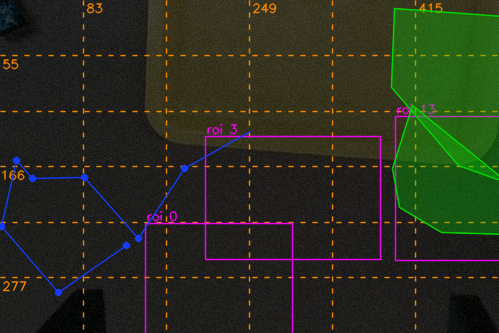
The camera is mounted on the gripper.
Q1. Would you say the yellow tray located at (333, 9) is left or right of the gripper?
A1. From what I can see, right.

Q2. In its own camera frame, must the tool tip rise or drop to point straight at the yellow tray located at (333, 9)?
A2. Direction: up.

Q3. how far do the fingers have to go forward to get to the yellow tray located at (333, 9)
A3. I'd say 41.4 centimetres.

